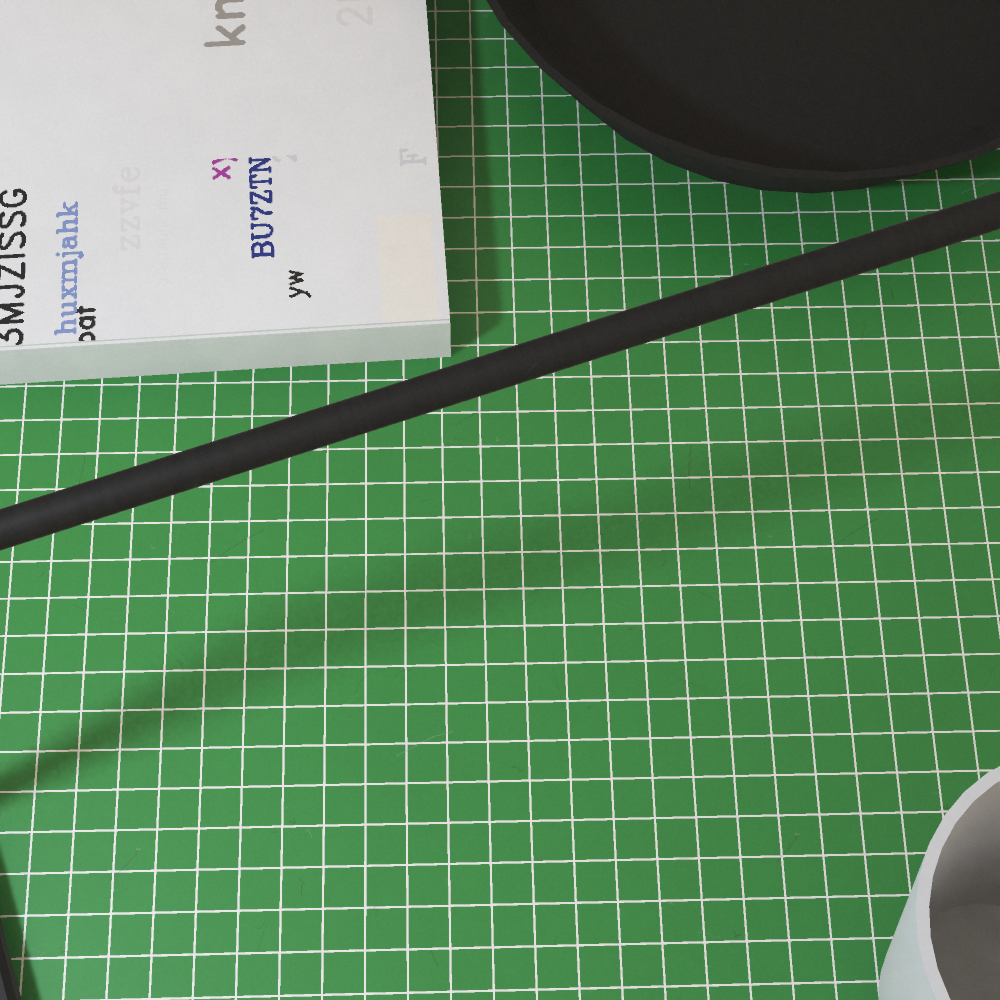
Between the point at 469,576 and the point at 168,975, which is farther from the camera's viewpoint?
the point at 469,576

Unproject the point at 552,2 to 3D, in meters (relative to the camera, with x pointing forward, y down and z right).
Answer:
(0.662, -0.172, 0.018)

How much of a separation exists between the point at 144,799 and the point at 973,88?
0.361 m

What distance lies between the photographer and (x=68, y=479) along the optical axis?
1.944 ft

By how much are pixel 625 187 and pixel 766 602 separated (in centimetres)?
15.2

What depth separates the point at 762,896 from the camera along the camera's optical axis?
544mm

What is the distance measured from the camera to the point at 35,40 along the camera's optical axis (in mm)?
629

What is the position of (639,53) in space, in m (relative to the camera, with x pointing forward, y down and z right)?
(0.654, -0.153, 0.048)

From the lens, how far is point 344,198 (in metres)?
0.607

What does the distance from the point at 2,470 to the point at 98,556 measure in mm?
43

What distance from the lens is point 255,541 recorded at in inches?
23.03

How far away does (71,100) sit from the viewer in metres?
0.620

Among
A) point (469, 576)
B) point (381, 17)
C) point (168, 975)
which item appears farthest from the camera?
point (381, 17)

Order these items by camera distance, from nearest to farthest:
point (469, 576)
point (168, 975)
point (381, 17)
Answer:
point (168, 975) < point (469, 576) < point (381, 17)

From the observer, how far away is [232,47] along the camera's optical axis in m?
0.629

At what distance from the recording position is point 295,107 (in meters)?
0.620

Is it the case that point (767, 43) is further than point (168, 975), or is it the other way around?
point (767, 43)

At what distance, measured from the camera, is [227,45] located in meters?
0.630

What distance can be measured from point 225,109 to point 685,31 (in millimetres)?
161

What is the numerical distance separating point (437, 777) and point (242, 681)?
6.5 cm

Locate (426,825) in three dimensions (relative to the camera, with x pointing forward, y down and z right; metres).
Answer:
(0.551, 0.094, -0.021)

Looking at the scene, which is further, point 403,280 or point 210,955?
point 403,280
